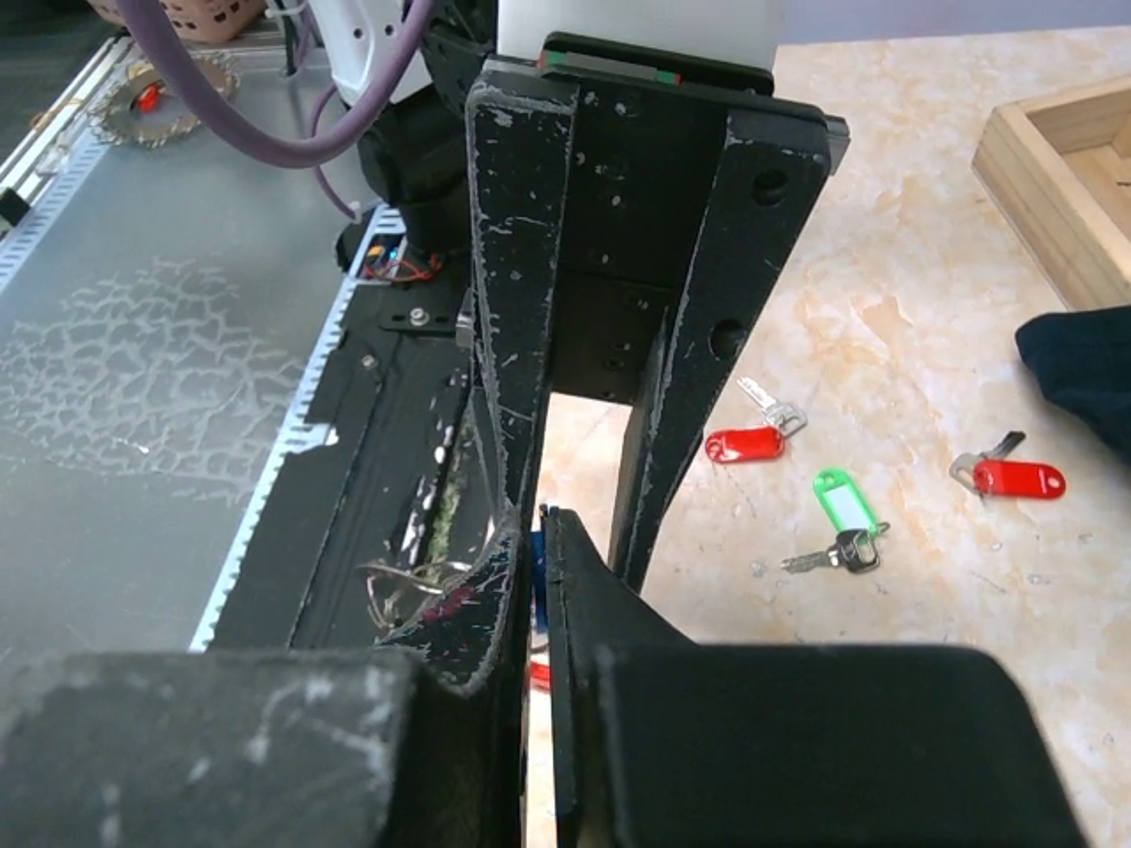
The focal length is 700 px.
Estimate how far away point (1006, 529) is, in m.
0.383
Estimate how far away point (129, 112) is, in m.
0.739
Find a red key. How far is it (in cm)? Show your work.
Position in the image: (999, 477)
Edge pixels: (972, 476), (1064, 482)
Size in the image = √((1064 - 972)² + (482 - 476)²) = 92 px
Physical size ≈ 5.0 cm
Distance from the camera = focal length · physical size / size in the image = 700 · 5.0 / 92 = 38.0 cm
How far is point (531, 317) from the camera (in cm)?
15.0
